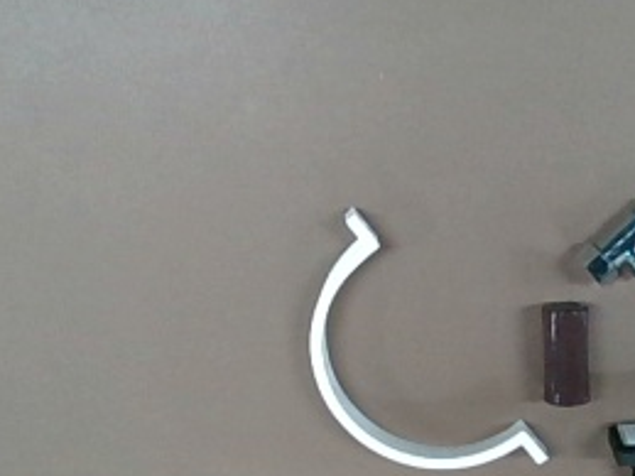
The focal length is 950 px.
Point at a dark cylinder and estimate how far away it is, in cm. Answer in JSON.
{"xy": [562, 320], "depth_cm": 58.1}
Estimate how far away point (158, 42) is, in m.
0.586
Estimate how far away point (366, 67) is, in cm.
58.0
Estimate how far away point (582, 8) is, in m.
0.563
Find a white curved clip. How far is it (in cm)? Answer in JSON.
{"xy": [513, 437], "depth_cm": 60.1}
